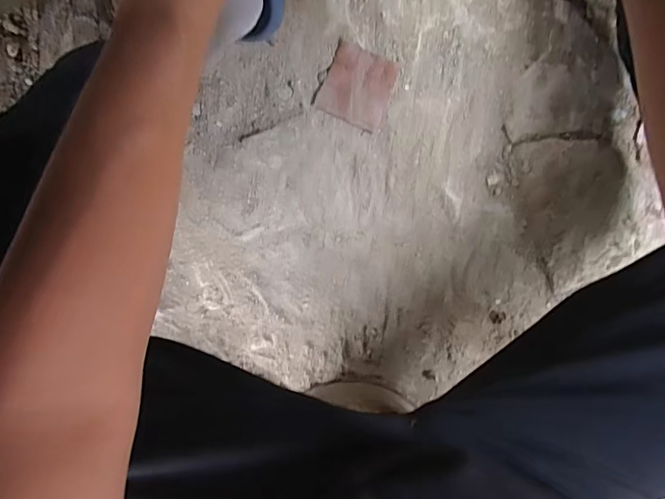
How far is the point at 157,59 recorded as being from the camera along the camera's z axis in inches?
8.82

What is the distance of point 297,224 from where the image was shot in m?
0.538

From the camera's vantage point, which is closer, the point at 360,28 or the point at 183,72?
the point at 183,72

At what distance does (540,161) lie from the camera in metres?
0.543

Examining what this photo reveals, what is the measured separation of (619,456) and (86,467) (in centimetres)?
37.4

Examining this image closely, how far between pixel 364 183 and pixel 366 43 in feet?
0.505

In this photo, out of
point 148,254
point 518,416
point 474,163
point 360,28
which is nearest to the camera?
point 148,254

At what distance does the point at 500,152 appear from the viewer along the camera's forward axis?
0.546 meters

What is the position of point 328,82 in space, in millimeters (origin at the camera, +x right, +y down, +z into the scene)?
(-4, -188, 512)

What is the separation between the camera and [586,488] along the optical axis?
0.363 meters

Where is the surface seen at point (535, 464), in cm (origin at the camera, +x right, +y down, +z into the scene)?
(16.1, 17.0, 36.0)

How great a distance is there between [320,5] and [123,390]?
1.427 ft

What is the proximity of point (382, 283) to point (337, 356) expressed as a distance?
10.8 centimetres

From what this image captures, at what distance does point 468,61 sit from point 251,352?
43.0 centimetres

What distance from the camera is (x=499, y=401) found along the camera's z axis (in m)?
0.390

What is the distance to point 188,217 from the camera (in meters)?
0.521

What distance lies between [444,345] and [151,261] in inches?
17.67

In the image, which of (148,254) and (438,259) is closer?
(148,254)

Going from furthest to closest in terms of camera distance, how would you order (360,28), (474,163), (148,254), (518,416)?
(474,163) > (360,28) > (518,416) > (148,254)

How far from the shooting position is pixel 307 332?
56.2 centimetres

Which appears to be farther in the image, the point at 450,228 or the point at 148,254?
the point at 450,228

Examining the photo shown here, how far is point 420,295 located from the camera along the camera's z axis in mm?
578

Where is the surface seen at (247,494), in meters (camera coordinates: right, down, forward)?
(-0.061, 0.177, 0.328)
